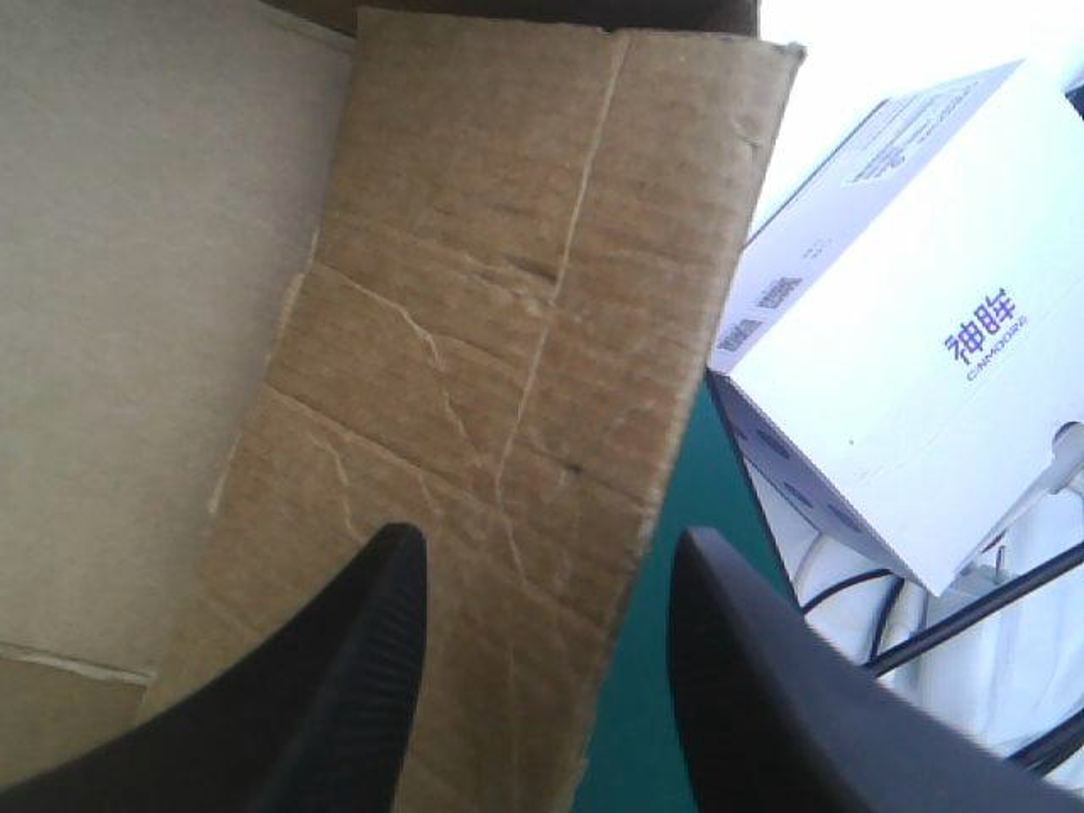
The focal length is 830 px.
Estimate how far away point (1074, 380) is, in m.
0.275
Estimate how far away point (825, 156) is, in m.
0.333
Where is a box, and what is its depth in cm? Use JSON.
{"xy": [898, 381], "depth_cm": 26.1}
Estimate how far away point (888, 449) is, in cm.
26.4
